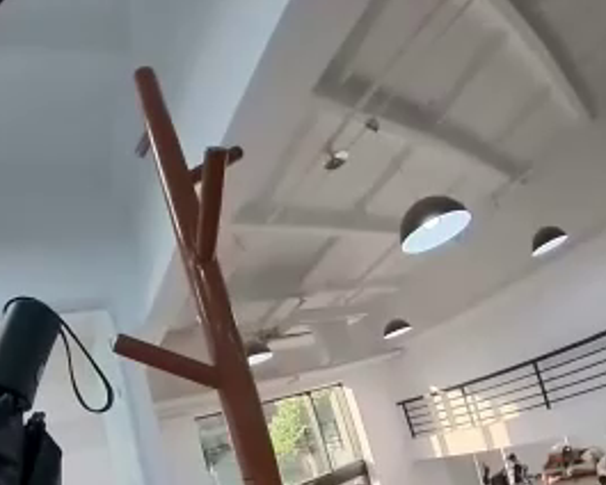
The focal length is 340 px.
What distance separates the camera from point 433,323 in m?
5.918

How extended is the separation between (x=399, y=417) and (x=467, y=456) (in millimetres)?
1437

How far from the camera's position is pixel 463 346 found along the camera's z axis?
225.44 inches

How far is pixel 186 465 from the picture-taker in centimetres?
396.6

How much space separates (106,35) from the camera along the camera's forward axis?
188.4cm

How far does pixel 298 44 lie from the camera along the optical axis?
100.4 cm

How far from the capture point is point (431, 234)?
249.0cm

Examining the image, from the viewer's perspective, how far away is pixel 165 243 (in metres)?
1.631

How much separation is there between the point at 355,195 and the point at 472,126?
1.563 meters

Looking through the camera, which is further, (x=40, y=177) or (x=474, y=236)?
(x=474, y=236)

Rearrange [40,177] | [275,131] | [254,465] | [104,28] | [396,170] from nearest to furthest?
[254,465], [275,131], [104,28], [40,177], [396,170]

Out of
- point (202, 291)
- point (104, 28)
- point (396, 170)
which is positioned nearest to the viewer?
point (202, 291)

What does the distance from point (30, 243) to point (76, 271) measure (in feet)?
1.320

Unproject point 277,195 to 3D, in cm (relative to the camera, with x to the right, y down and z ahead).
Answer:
(-24.3, -47.6, 363.4)

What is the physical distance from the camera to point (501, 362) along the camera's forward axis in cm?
522.2

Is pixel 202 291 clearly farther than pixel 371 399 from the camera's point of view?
No

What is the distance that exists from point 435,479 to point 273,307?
180.94 inches

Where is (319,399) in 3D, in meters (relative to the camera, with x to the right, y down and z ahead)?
(0.397, 2.767, 5.933)

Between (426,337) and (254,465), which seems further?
(426,337)

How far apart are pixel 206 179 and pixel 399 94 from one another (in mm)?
3511

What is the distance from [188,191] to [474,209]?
5710mm

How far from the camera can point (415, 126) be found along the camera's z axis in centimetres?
376.1

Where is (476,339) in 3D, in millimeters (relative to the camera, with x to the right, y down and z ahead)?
(2896, 1422, 5573)
